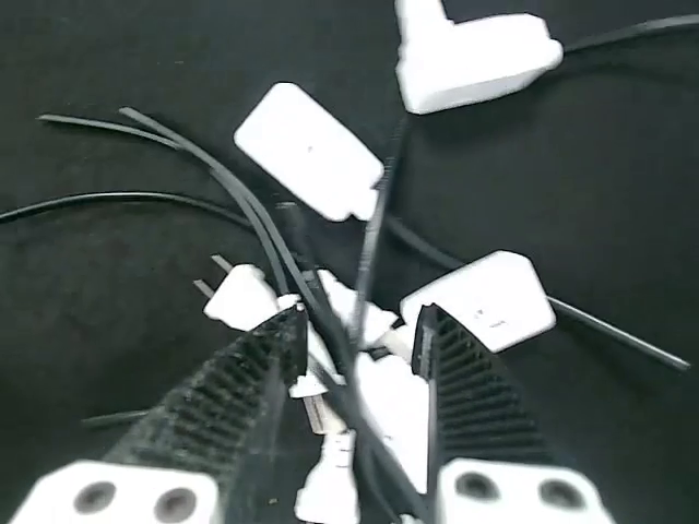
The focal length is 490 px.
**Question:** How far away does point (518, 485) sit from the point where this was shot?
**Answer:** Approximately 7.5 cm.

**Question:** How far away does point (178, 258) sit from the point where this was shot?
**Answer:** Approximately 20.3 cm.

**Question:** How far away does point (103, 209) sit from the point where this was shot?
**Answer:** Approximately 20.1 cm.

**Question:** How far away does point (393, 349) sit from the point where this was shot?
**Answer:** Approximately 18.9 cm.

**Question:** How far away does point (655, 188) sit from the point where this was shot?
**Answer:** Approximately 20.6 cm.

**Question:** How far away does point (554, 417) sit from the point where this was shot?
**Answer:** Approximately 20.7 cm.

